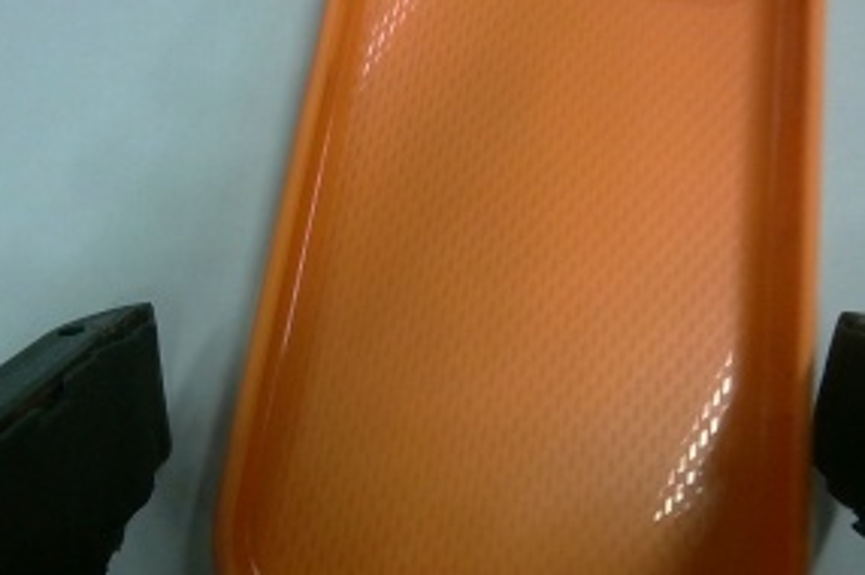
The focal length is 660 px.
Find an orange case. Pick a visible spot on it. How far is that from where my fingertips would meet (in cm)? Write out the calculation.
Where the fingertips would meet: pixel (482, 353), depth ≈ 11.4 cm
Orange case: pixel (542, 322), depth ≈ 9.8 cm
Forward = object depth - fingertip depth = 9.8 - 11.4 = -1.6 cm
Right of the fingertips ≈ 0.8 cm
Down from the fingertips ≈ -0.6 cm
Distance = √(forward² + right² + down²) = √((-1.6)² + 0.8² + (-0.6)²) = 1.9 cm
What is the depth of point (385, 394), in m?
0.096
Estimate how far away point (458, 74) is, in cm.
10.8
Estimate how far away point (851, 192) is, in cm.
10.5
